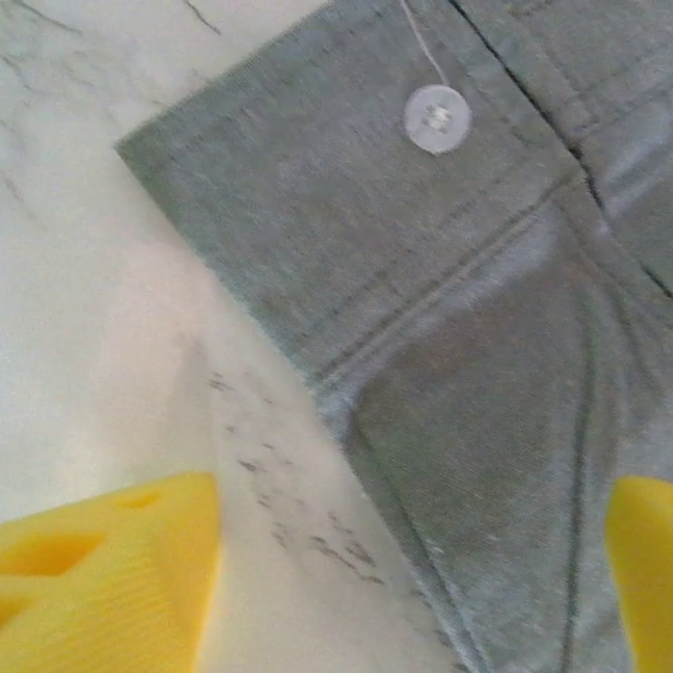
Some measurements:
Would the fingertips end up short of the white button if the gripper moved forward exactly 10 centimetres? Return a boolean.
false

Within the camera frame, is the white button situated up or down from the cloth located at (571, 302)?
up

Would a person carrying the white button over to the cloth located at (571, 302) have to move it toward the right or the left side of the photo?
right

